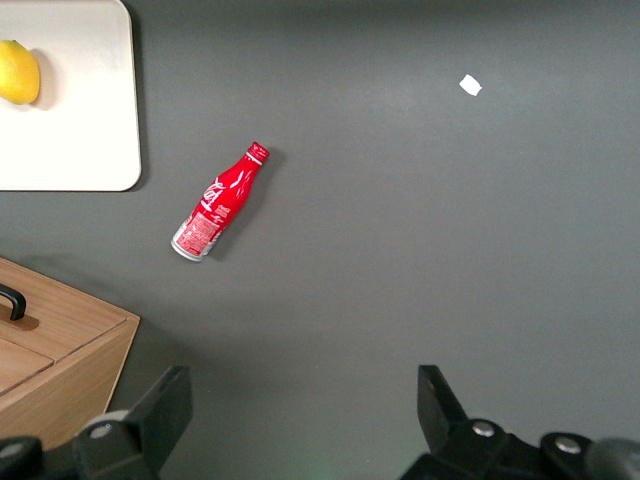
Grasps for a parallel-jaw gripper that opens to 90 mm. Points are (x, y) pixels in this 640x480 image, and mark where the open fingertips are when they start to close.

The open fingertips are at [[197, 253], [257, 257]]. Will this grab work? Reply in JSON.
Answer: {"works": false, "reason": "finger_hits_object"}

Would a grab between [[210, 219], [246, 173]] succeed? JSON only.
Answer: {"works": false, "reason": "too_narrow"}

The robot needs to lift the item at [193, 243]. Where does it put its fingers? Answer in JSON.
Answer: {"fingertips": [[204, 186], [243, 218]]}

